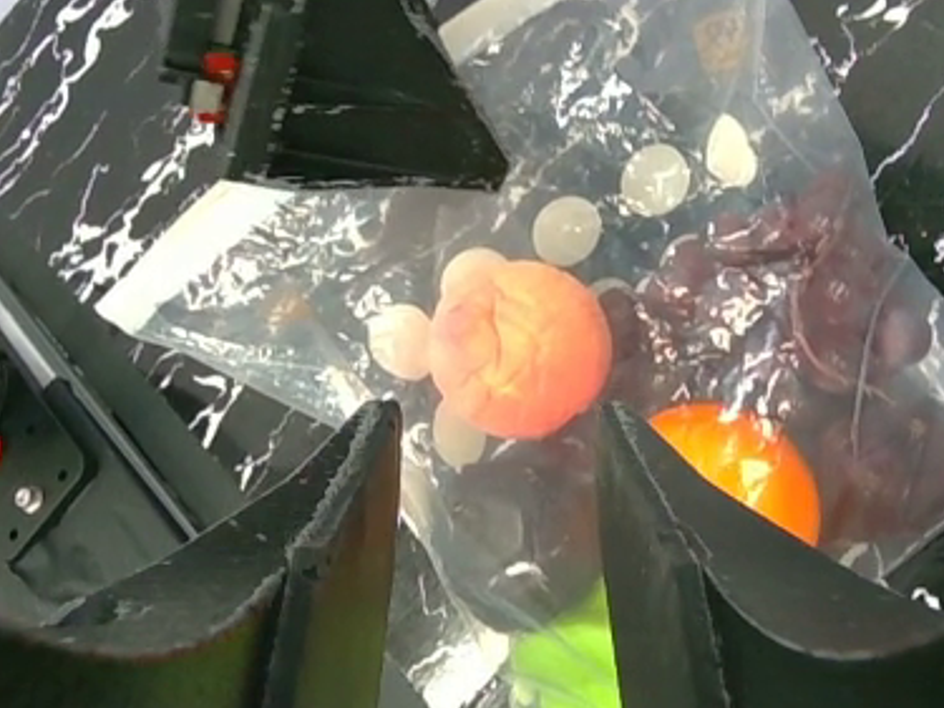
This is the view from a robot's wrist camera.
Question: How far do the fingertips need to slide left or right to match up with the orange at (x=743, y=454)? Write numbers in words.
Answer: right: eighty-one millimetres

Question: remaining TCP advance to the orange at (x=743, y=454)? Write numbers in words.
Answer: eighty-nine millimetres

